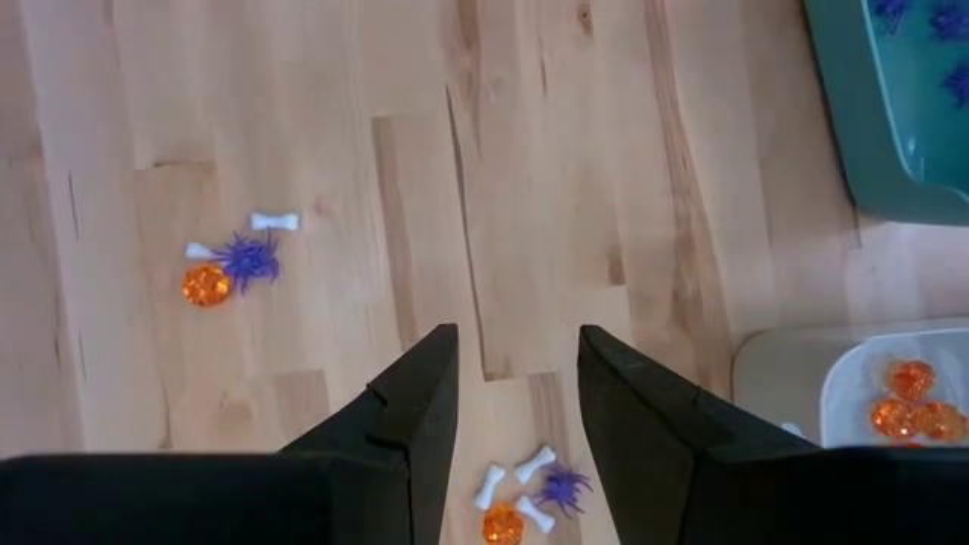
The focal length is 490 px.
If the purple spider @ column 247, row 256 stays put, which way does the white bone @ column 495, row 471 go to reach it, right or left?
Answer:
Left
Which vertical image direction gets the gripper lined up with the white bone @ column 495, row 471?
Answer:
Down
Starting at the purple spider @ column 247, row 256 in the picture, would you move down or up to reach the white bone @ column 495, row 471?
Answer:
Down
